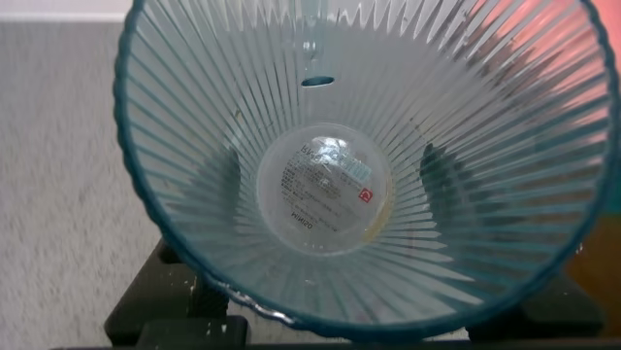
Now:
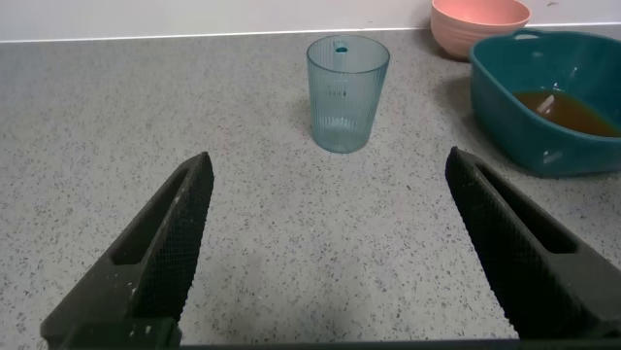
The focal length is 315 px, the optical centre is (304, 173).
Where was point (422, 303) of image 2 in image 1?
out of view
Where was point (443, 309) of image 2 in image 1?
out of view
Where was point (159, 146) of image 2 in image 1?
[87, 241]
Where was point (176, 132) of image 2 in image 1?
[108, 219]
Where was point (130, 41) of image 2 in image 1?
[89, 27]
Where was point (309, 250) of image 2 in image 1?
out of view
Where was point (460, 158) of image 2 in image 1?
on the gripper
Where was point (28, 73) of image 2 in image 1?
out of view
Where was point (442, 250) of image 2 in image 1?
out of view
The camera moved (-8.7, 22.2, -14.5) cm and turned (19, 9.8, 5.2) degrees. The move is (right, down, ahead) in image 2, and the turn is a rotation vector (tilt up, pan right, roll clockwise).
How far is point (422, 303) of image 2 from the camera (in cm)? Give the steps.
Same point in image 1: out of view, so can't triangulate
Estimated depth ≈ 24.8 cm
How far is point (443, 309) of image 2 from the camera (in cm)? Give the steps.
Same point in image 1: out of view, so can't triangulate
Estimated depth ≈ 24.5 cm
